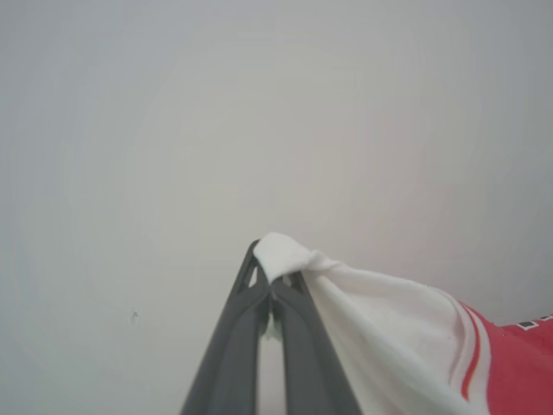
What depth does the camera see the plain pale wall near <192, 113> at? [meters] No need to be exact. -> 0.34
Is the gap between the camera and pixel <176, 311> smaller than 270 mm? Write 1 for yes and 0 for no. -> 0
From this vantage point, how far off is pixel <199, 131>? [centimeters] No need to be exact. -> 35
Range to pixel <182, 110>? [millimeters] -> 344
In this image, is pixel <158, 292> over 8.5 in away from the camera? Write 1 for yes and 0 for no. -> 1
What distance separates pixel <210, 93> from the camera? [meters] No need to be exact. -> 0.34
